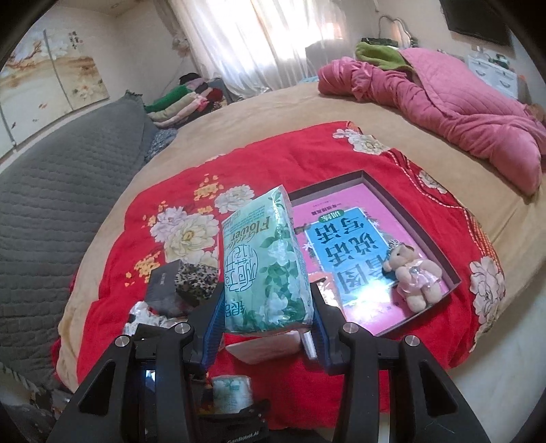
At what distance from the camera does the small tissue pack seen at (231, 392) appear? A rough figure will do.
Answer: about 20cm
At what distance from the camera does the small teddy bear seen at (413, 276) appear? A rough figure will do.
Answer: about 21cm
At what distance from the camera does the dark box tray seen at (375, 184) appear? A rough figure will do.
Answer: about 37cm
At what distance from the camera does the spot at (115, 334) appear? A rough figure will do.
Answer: about 32cm
